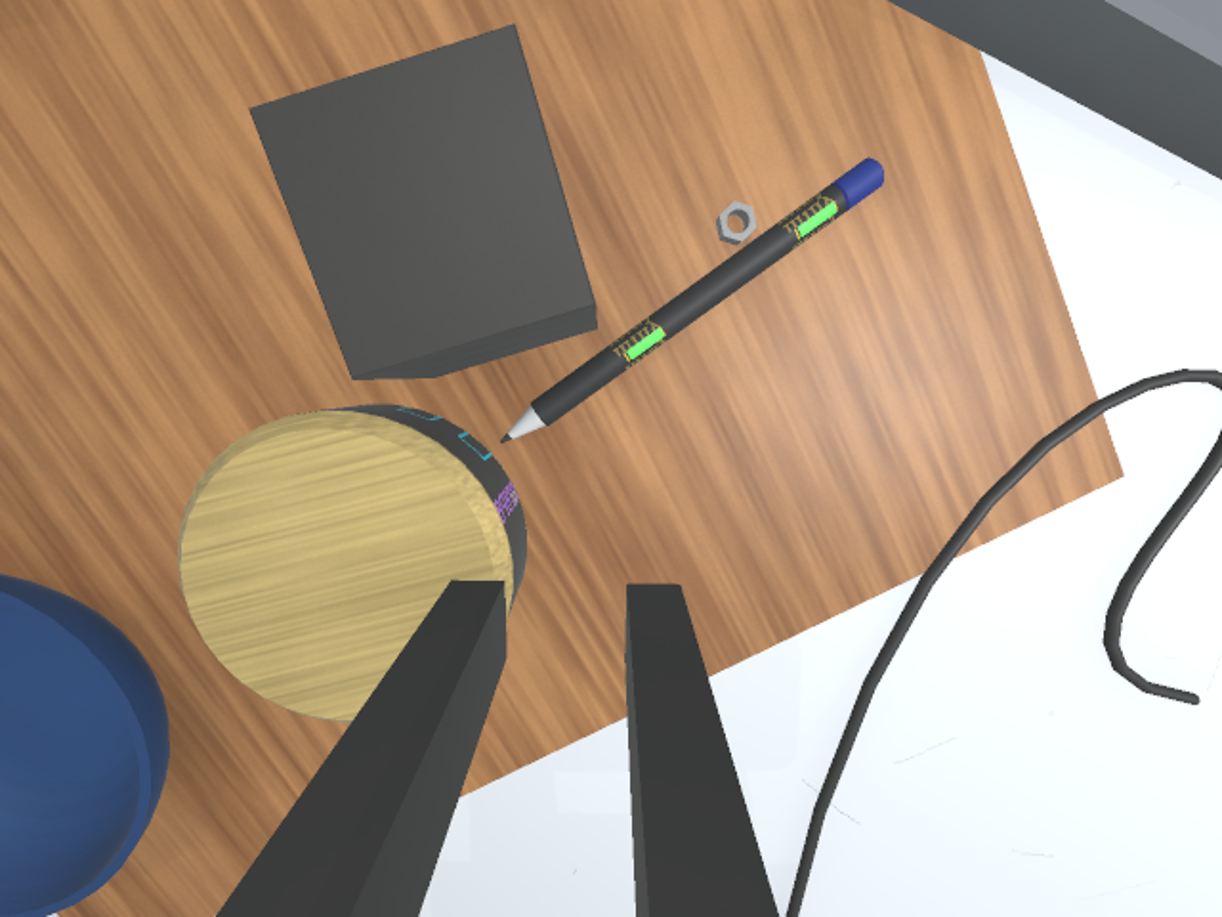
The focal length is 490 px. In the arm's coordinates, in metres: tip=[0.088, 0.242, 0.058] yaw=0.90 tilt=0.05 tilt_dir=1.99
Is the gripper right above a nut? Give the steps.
Nut: at (743, 214)
Spot straight below the gripper: (573, 561)
Gap right in the picture ~ 0.048 m
Gap up in the picture ~ 0.107 m
Picture right, in the arm's axes = (cos(yaw), sin(yaw)) = (cos(0.90), sin(0.90)) = (0.622, 0.783)
Picture up, in the arm's axes = (-sin(yaw), cos(yaw)) = (-0.783, 0.622)
Move = gap right * picture right + gap up * picture up = 0.048 * (0.622, 0.783) + 0.107 * (-0.783, 0.622) = (-0.054, 0.104) m
Goal = tip + move = (0.088, 0.242) + (-0.054, 0.104) = (0.034, 0.346) m
Distance to move = sqrt((-0.054)**2 + 0.104**2) = 0.117 m
Lined up (within 0.02 m)? 0.117 >= 0.02, so no
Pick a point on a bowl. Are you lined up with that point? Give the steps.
Bowl: at (71, 749)
Spot straight below the gripper: (573, 561)
Gap right in the picture ~ -0.165 m
Gap up in the picture ~ -0.066 m
Picture right, in the arm's axes = (cos(yaw), sin(yaw)) = (cos(0.90), sin(0.90)) = (0.622, 0.783)
Picture up, in the arm's axes = (-sin(yaw), cos(yaw)) = (-0.783, 0.622)
Move = gap right * picture right + gap up * picture up = -0.165 * (0.622, 0.783) + (-0.066) * (-0.783, 0.622) = (-0.051, -0.170) m
Goal = tip + move = (0.088, 0.242) + (-0.051, -0.170) = (0.037, 0.072) m
Distance to move = sqrt((-0.051)**2 + (-0.170)**2) = 0.177 m
Lined up (within 0.02 m)? 0.177 >= 0.02, so no
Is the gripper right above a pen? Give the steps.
Pen: at (701, 297)
Spot straight below the gripper: (573, 561)
Gap right in the picture ~ 0.036 m
Gap up in the picture ~ 0.082 m
Picture right, in the arm's axes = (cos(yaw), sin(yaw)) = (cos(0.90), sin(0.90)) = (0.622, 0.783)
Picture up, in the arm's axes = (-sin(yaw), cos(yaw)) = (-0.783, 0.622)
Move = gap right * picture right + gap up * picture up = 0.036 * (0.622, 0.783) + 0.082 * (-0.783, 0.622) = (-0.042, 0.079) m
Goal = tip + move = (0.088, 0.242) + (-0.042, 0.079) = (0.046, 0.321) m
Distance to move = sqrt((-0.042)**2 + 0.079**2) = 0.089 m
Lined up (within 0.02 m)? 0.089 >= 0.02, so no
